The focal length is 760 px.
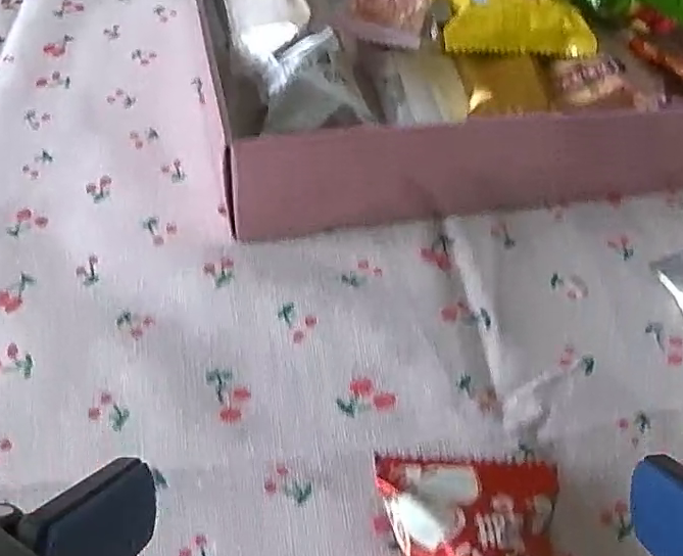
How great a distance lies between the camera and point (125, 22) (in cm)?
36.2

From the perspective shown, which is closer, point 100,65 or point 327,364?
point 327,364

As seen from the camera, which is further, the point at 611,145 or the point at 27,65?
the point at 27,65

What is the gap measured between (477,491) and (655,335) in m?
0.102

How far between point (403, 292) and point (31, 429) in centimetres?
12.9

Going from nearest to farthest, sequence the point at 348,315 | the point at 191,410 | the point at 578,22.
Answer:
the point at 191,410, the point at 348,315, the point at 578,22

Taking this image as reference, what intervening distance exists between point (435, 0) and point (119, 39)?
0.511 ft

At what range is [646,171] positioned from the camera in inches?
11.34

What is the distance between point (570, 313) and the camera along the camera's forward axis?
0.257 metres

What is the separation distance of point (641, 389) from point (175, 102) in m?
0.222

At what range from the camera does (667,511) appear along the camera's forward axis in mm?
111

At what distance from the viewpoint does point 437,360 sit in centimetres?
23.9

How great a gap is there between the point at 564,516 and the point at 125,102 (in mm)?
244

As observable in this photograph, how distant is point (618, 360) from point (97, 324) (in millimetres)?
175

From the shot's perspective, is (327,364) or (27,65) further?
(27,65)

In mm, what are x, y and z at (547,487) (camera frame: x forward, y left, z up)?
(198, -56, -58)

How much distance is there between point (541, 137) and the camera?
0.259 metres

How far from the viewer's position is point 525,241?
0.914 feet

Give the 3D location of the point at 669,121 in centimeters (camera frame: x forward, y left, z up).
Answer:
(26.7, -12.4, 6.0)

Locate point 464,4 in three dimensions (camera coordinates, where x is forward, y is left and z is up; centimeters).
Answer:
(30.6, -5.1, 11.6)

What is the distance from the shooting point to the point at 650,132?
0.884ft

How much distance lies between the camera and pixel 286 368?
23.4 cm

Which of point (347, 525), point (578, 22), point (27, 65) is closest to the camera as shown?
point (347, 525)
